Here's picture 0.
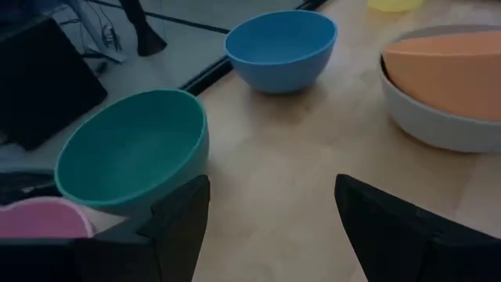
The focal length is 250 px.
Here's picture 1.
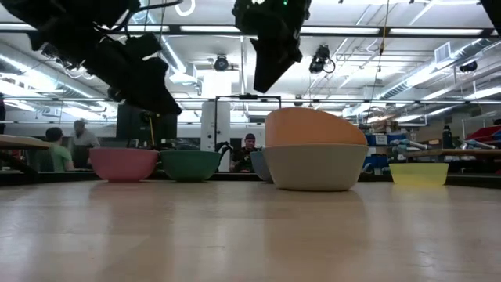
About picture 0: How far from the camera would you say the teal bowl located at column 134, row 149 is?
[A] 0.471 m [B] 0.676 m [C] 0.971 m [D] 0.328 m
[D] 0.328 m
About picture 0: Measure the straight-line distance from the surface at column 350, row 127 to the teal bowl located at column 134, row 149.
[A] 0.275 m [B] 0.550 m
[A] 0.275 m
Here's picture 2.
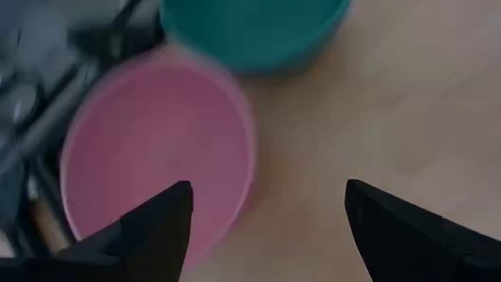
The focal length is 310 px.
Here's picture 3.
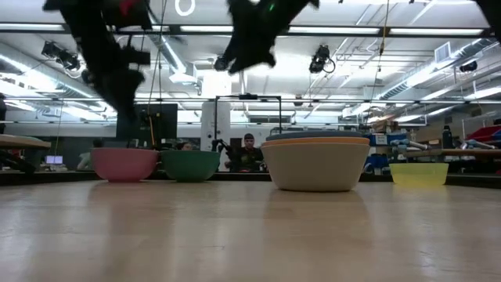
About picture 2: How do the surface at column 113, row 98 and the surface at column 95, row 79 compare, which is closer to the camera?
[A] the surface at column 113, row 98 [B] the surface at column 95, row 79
[A] the surface at column 113, row 98
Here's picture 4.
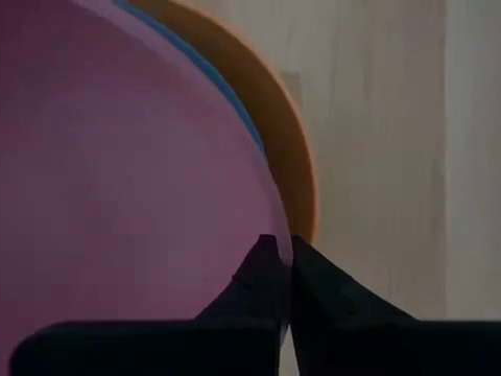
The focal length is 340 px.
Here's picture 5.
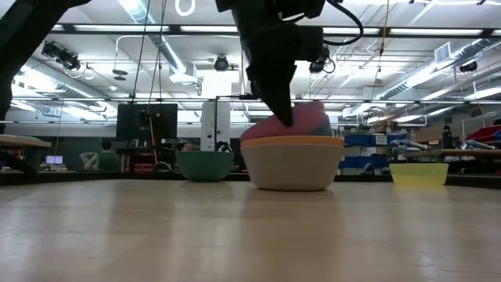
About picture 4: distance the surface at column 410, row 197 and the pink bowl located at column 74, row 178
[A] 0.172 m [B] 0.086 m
[A] 0.172 m
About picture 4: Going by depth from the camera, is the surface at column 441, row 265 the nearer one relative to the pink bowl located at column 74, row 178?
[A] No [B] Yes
[A] No
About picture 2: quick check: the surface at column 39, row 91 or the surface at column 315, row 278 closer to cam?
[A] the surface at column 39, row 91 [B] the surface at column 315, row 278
[B] the surface at column 315, row 278
